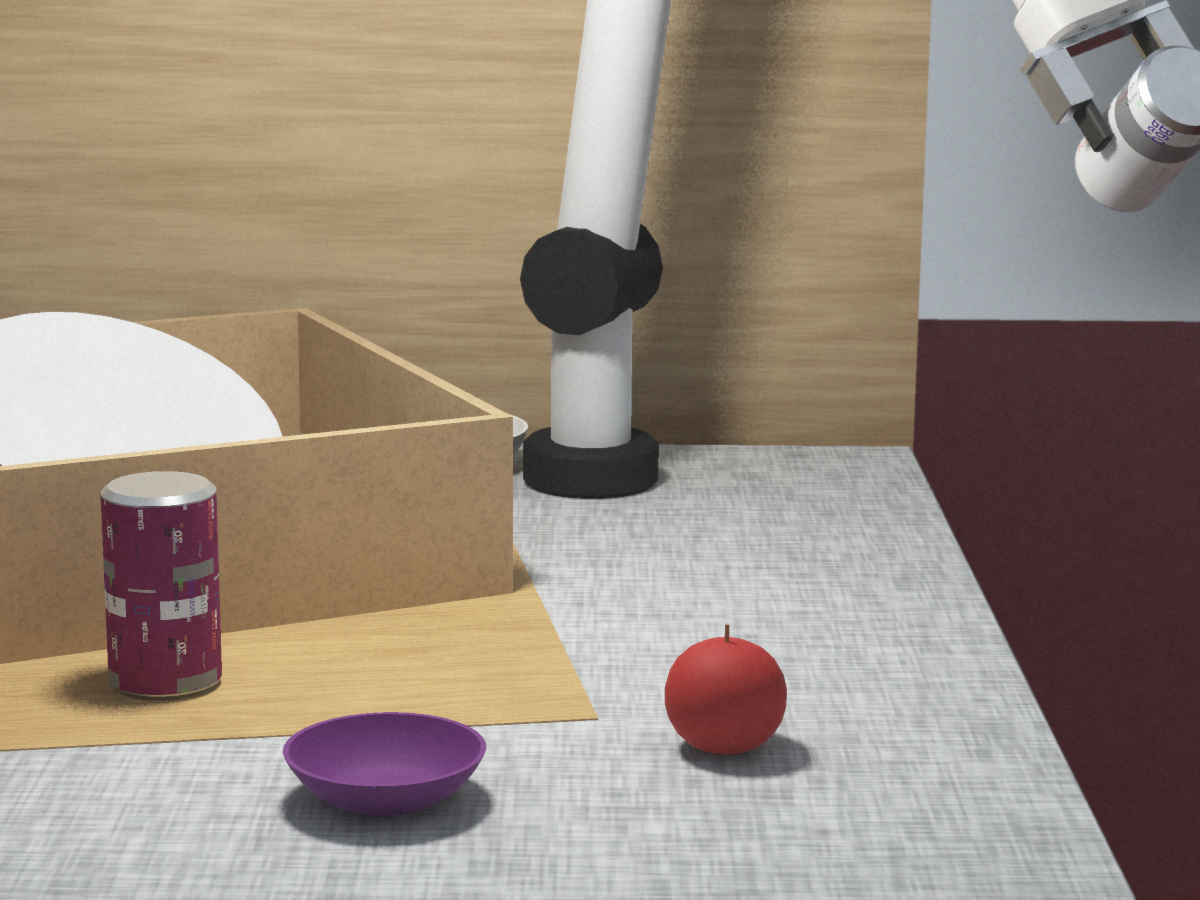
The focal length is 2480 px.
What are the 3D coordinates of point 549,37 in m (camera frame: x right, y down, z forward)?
(-0.041, -0.335, 2.013)

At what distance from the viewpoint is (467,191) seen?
204.4 cm

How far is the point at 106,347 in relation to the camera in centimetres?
174.9

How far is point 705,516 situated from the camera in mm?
1825

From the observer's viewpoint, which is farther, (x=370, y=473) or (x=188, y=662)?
(x=370, y=473)

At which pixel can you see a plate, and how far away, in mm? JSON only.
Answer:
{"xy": [114, 391], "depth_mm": 1726}

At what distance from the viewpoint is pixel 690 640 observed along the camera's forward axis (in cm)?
155.0

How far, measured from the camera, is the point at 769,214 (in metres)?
2.049

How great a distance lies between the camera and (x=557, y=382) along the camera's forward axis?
187.9cm

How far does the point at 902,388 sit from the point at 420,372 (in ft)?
1.703

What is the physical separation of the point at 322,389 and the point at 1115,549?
2.560m

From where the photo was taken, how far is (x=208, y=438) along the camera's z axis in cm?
171.8

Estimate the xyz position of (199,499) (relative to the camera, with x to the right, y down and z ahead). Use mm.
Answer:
(-229, 28, 1414)

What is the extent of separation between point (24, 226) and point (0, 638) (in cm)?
64.6

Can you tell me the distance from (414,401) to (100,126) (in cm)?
46.7

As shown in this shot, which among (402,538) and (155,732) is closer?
(155,732)

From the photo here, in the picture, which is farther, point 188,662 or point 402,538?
point 402,538

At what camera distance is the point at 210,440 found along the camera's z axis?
5.633ft
